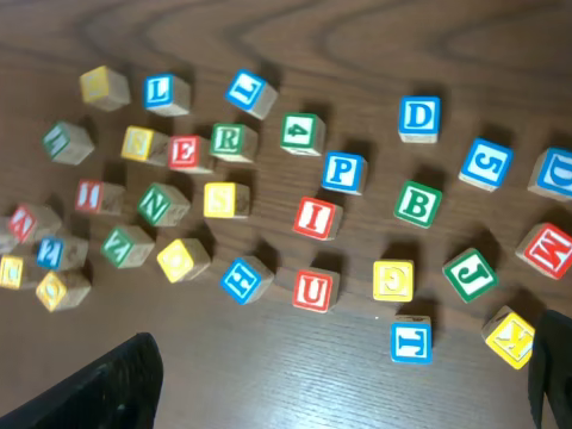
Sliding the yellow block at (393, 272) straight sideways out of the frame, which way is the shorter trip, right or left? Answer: right
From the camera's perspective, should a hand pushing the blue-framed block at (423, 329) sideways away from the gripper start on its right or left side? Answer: left
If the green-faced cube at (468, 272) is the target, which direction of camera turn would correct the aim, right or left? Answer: right
